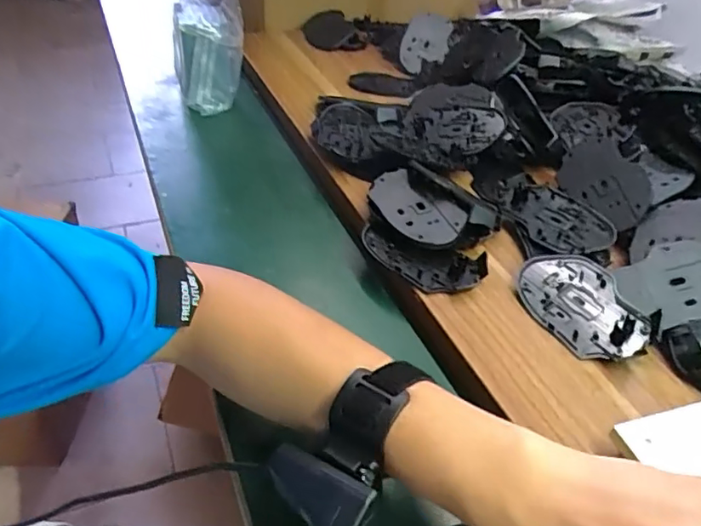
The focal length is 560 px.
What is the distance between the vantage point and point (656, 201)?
0.559 meters

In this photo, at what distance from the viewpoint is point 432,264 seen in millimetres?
490

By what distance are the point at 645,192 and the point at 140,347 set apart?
0.470 m

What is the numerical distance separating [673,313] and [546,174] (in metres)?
0.238

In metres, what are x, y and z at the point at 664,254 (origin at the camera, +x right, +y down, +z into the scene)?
(0.267, -0.007, 0.480)

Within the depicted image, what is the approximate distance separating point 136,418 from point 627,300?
3.475 ft

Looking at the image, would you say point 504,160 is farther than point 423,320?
Yes

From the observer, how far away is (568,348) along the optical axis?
0.446 metres

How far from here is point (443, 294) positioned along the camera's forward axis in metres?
0.473

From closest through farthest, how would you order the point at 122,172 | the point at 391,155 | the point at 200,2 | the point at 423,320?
the point at 423,320, the point at 391,155, the point at 200,2, the point at 122,172

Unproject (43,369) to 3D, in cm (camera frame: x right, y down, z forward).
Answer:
(-16.9, 5.9, 31.2)

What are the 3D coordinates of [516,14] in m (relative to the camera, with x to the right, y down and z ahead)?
(0.300, -0.449, 1.020)

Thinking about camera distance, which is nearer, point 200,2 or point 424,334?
point 424,334

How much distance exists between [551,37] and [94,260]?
35.75 inches

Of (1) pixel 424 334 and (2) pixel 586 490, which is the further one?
(1) pixel 424 334

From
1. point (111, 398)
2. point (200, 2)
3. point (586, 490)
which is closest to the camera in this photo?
point (586, 490)

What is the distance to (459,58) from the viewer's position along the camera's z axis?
79.7 centimetres

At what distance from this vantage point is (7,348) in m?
0.297

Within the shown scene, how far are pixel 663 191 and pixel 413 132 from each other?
0.267 meters

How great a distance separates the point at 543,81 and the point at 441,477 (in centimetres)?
61.2

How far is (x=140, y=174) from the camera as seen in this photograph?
6.540 feet

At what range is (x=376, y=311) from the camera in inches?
19.90

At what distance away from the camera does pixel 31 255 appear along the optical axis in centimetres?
29.2
